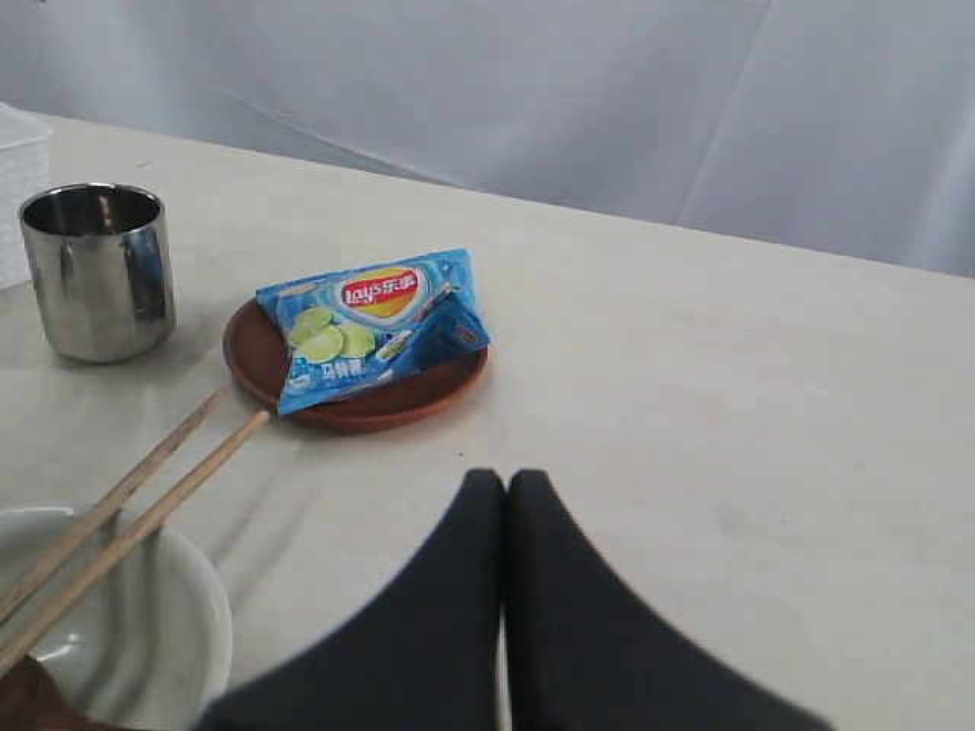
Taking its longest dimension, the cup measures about 0.099 m.
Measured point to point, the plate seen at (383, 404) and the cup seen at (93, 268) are 0.160 m apart.
